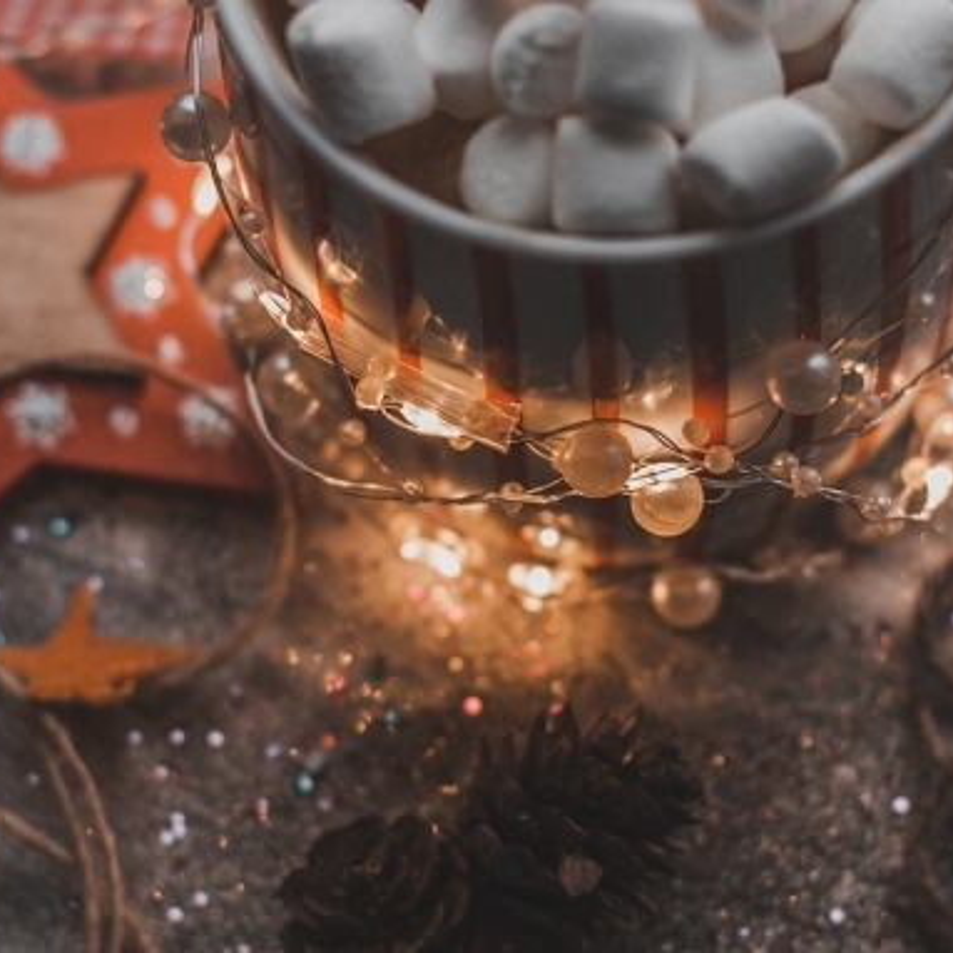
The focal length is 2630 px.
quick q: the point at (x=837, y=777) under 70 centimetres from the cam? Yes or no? yes
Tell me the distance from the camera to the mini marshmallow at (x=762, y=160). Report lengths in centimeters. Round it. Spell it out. twenty-six centimetres
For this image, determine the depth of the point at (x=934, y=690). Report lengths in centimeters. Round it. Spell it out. thirty-three centimetres
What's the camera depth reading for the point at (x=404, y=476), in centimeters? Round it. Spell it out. thirty-two centimetres
